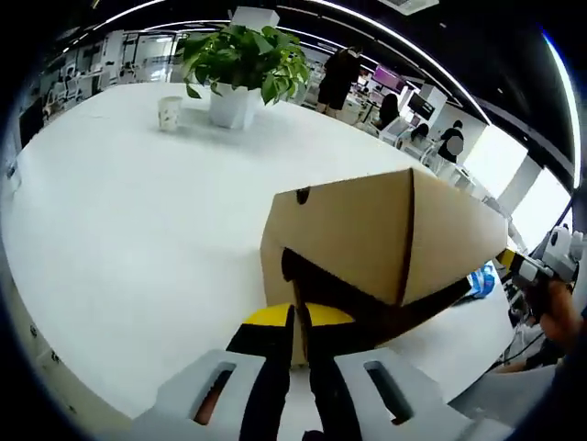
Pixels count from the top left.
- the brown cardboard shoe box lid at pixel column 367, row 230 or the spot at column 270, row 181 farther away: the spot at column 270, row 181
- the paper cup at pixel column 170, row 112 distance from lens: 33.4 centimeters
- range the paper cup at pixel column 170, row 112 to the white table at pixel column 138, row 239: 33.6 centimeters
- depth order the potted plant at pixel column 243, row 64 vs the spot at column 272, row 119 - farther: the spot at column 272, row 119
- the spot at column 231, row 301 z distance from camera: 18.7 centimeters
